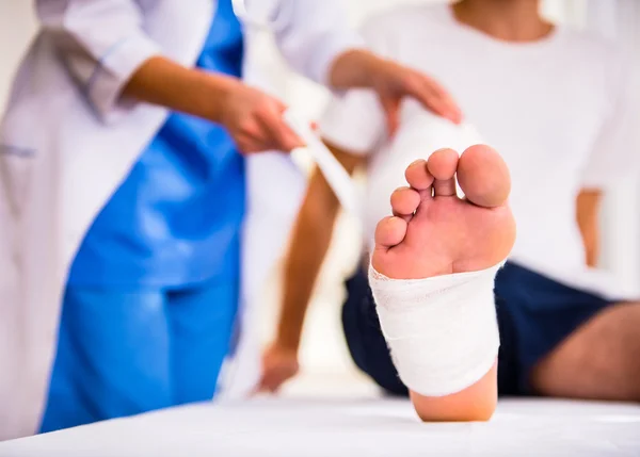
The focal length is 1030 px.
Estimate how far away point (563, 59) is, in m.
2.047
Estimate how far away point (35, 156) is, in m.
1.734
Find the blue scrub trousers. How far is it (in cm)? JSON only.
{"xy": [137, 351], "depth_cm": 173.6}
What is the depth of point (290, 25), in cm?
192.1
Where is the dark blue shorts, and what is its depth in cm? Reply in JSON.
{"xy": [517, 324], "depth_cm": 174.9}
